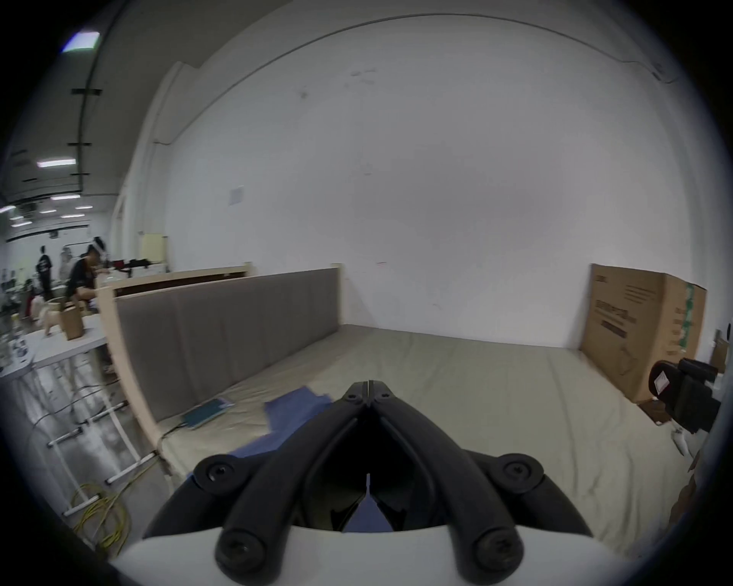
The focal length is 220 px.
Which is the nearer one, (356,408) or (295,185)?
(356,408)

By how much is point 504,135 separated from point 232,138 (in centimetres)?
234.3

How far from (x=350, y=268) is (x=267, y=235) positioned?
2.476 feet

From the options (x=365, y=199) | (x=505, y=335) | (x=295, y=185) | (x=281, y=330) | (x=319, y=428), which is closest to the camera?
(x=319, y=428)

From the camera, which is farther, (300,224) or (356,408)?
(300,224)

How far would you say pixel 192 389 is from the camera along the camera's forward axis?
1.500 feet

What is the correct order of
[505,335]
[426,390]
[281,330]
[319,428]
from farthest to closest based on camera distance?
[505,335] → [281,330] → [426,390] → [319,428]

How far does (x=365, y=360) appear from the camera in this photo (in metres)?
0.865

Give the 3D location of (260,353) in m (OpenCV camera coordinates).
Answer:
(-0.396, 0.221, 0.731)

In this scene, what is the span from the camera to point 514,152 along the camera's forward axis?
0.837 metres

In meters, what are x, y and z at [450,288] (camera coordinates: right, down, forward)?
(0.450, -0.029, 1.110)

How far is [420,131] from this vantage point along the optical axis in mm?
1010

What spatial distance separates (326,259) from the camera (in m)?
1.356

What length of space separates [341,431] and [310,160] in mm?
1606

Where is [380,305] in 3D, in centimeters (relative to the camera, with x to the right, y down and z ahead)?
(7.8, 6.9, 127.5)

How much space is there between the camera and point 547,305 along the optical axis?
911 millimetres

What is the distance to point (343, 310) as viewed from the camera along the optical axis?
1.367m

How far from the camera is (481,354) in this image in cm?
89.0

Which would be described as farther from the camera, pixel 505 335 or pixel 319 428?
pixel 505 335

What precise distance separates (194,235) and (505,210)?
2.834m

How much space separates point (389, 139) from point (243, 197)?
1292mm

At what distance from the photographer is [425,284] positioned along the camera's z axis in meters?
1.159

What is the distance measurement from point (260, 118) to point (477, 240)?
6.737 feet
